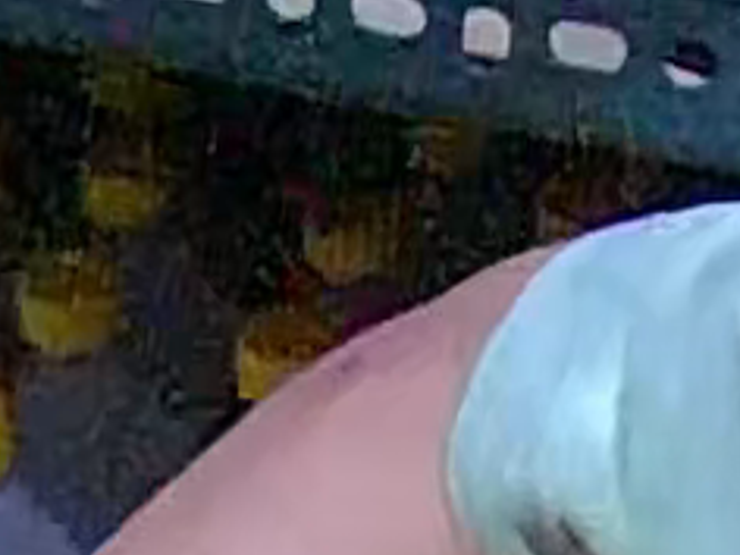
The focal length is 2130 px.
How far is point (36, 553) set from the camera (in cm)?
57.9

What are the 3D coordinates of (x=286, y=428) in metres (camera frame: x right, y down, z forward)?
(-0.014, 0.025, 0.357)

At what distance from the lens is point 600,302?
347 millimetres

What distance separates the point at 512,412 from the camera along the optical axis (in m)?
0.34

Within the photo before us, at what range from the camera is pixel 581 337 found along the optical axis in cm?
34.4

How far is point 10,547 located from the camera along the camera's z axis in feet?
1.90

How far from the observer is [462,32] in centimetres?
38.5

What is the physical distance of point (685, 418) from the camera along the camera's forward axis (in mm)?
323

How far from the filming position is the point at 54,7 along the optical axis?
41.4 centimetres

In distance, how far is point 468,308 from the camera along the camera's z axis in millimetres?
386

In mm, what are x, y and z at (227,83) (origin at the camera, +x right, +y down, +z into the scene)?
(-28, -38, 419)

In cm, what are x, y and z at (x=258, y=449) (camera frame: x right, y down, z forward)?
(-1.8, 2.9, 35.4)
